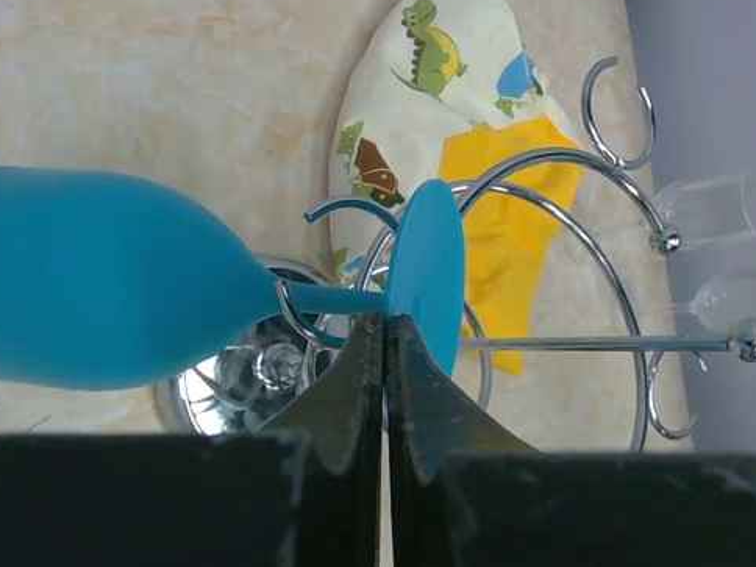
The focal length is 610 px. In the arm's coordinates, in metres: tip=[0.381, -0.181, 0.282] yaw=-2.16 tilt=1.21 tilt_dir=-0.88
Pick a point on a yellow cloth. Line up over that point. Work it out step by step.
Yellow cloth: pixel (509, 233)
Going straight down, the gripper lands at: (120, 369)
Offset right in the picture ≈ 0.306 m
Offset up in the picture ≈ 0.125 m
Picture right, in the arm's axes = (cos(yaw), sin(yaw)) = (cos(-2.16), sin(-2.16)) = (-0.556, -0.831)
Picture up, in the arm's axes = (-sin(yaw), cos(yaw)) = (0.831, -0.556)
Move = offset right × picture right + offset up × picture up = 0.306 × (-0.556, -0.831) + 0.125 × (0.831, -0.556) = (-0.066, -0.324) m
Goal = tip + move = (0.381, -0.181) + (-0.066, -0.324) = (0.315, -0.505) m
Distance to move = √((-0.066)² + (-0.324)²) = 0.331 m
Lined up before moving (within 0.02 m)? 0.331 ≥ 0.02, so no
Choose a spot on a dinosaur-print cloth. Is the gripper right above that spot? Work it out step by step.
Dinosaur-print cloth: pixel (444, 71)
Going straight down, the gripper lands at: (120, 369)
Offset right in the picture ≈ 0.214 m
Offset up in the picture ≈ 0.243 m
Picture right, in the arm's axes = (cos(yaw), sin(yaw)) = (cos(-2.16), sin(-2.16)) = (-0.556, -0.831)
Picture up, in the arm's axes = (-sin(yaw), cos(yaw)) = (0.831, -0.556)
Move = offset right × picture right + offset up × picture up = 0.214 × (-0.556, -0.831) + 0.243 × (0.831, -0.556) = (0.083, -0.313) m
Goal = tip + move = (0.381, -0.181) + (0.083, -0.313) = (0.464, -0.494) m
Distance to move = √(0.083² + (-0.313)²) = 0.324 m
Lined up (within 0.02 m)? 0.324 ≥ 0.02, so no
